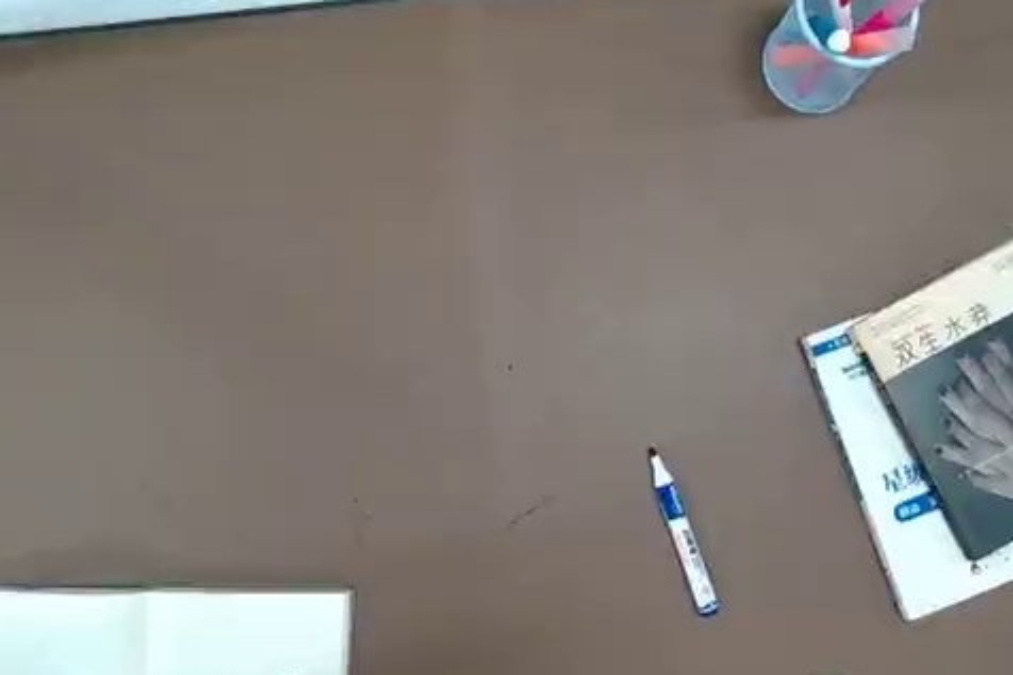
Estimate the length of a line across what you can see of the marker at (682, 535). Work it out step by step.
True span ≈ 13.8 cm
Endpoints: (651, 447), (710, 614)
Apparent span = √((710 − 651)² + (614 − 447)²) = 177 px
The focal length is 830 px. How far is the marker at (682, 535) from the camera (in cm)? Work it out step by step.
Depth = focal length × true span ÷ apparent span = 830 × 13.8 ÷ 177 = 64.7 cm
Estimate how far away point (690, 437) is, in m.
0.65
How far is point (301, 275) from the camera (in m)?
0.64
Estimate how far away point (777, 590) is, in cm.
65.2
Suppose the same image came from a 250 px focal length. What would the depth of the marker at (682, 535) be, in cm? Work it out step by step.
Depth = focal length × true span ÷ apparent span = 250 × 13.8 ÷ 177 = 19.5 cm
